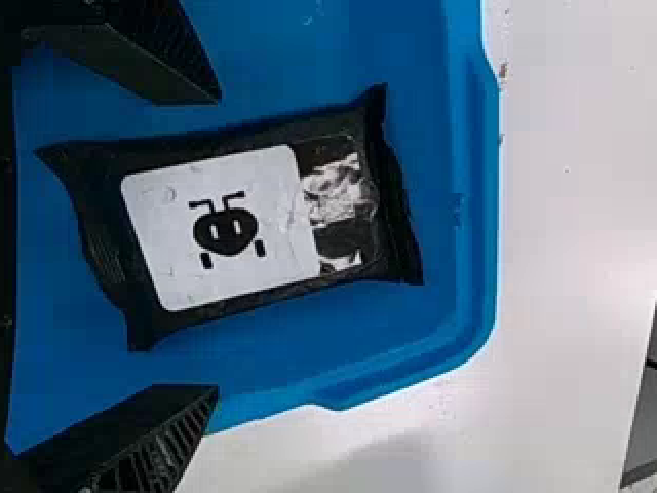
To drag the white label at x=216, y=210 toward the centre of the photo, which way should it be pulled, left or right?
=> right
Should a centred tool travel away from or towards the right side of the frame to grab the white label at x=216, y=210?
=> away from
